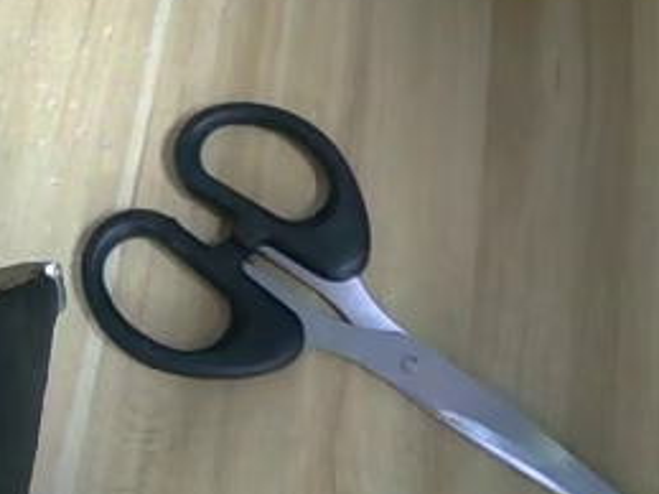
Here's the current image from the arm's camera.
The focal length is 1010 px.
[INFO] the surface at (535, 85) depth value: 23 cm.
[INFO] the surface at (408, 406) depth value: 21 cm.
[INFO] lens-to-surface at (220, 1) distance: 24 cm.
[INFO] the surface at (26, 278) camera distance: 10 cm.
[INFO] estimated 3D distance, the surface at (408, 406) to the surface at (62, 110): 11 cm.
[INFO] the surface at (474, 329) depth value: 21 cm.
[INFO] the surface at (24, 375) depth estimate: 10 cm.
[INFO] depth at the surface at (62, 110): 24 cm.
